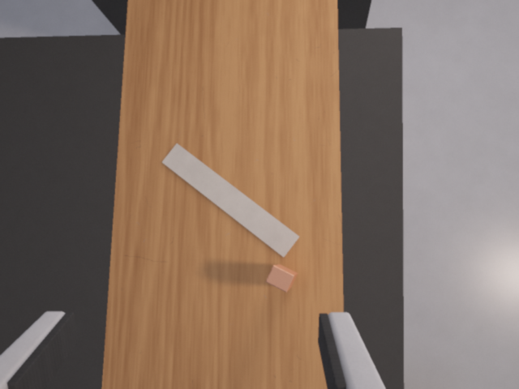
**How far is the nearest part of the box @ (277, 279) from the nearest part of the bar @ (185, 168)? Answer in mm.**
9

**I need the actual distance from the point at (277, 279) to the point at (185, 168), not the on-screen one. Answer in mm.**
200

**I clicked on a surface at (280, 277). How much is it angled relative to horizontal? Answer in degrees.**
0

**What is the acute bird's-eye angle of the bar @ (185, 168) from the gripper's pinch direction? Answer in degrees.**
38

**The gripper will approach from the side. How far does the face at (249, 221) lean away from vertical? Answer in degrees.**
90

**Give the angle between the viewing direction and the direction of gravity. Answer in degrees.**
12

